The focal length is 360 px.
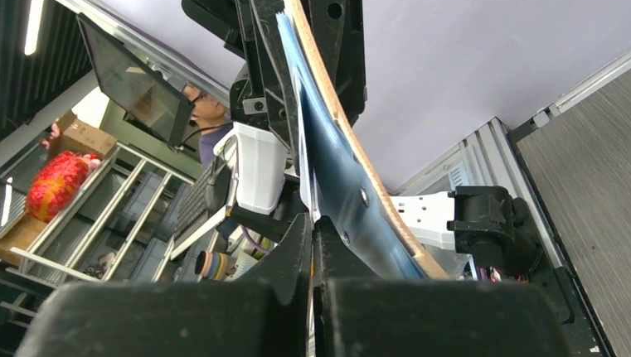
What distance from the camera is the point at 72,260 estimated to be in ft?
10.64

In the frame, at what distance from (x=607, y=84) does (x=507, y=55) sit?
0.507 ft

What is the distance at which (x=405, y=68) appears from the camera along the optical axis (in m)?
0.65

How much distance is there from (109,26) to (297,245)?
0.71 m

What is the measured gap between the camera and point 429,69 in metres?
0.65

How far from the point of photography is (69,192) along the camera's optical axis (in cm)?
336.6

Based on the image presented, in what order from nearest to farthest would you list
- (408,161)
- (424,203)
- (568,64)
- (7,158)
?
(424,203), (568,64), (408,161), (7,158)

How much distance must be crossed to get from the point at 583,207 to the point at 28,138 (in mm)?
4576

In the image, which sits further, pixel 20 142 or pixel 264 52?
pixel 20 142

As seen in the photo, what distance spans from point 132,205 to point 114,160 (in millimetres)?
560

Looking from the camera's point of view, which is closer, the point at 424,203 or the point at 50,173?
the point at 424,203

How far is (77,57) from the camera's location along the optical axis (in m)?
3.90

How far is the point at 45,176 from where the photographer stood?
10.790ft

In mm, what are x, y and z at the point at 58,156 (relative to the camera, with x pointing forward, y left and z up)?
(3568, 2561, 215)

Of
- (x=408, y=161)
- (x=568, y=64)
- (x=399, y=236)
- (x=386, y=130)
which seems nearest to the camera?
(x=399, y=236)

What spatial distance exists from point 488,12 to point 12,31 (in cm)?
376.0

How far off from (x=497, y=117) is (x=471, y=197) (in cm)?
33.6

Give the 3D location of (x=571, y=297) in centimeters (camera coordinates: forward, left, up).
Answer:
(42.1, -30.6, -14.3)

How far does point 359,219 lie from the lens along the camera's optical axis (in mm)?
107

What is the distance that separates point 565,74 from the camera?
62.1 centimetres

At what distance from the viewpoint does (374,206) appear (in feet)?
0.32

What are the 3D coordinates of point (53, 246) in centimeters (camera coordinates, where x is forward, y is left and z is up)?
(331.0, 242.2, -62.9)
